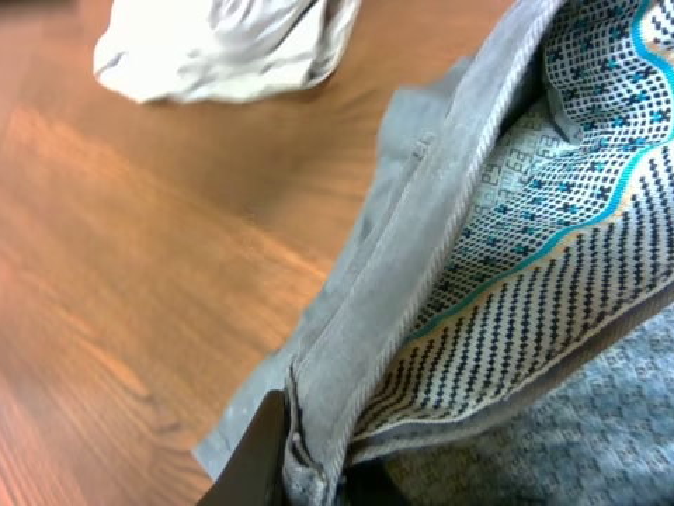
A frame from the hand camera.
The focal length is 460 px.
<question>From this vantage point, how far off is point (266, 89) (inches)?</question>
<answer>13.3</answer>
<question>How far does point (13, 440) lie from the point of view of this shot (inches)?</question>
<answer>17.6</answer>
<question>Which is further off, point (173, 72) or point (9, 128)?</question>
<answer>point (9, 128)</answer>
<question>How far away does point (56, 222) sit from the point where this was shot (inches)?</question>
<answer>18.9</answer>
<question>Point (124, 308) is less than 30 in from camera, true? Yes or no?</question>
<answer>Yes.</answer>
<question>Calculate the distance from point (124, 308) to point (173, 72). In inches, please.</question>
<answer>8.4</answer>
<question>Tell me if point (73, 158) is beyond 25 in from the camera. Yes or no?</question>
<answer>No.</answer>
